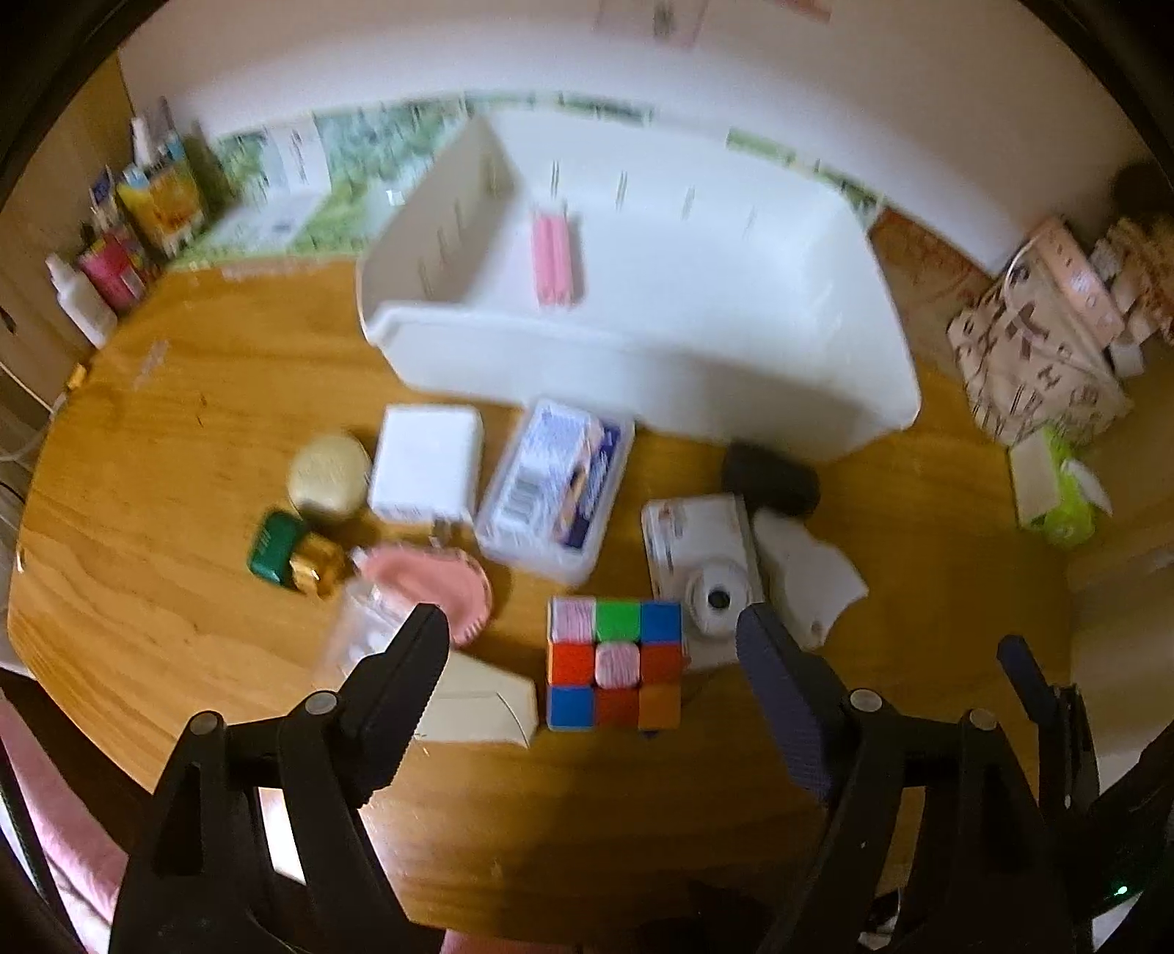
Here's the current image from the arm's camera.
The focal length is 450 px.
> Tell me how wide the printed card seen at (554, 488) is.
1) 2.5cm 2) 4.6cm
2
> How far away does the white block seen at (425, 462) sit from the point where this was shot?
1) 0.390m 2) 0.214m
2
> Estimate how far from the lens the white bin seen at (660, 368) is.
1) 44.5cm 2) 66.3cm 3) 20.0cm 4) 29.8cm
3
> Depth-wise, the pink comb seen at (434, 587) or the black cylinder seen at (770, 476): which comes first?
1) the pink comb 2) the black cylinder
1
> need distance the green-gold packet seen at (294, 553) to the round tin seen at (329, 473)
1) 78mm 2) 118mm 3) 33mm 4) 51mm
4
